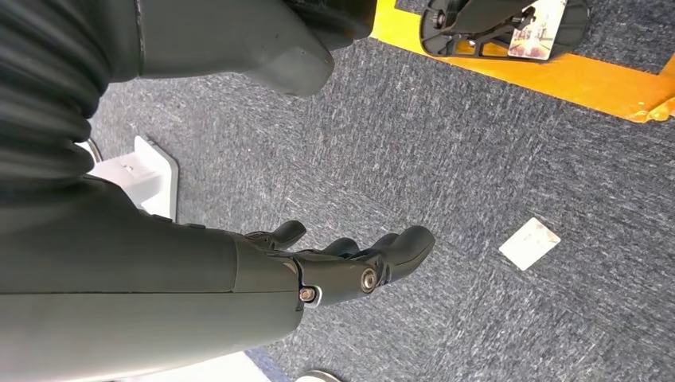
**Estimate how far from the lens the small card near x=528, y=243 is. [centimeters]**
around 56.2 cm

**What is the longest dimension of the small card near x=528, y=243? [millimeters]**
around 79 mm

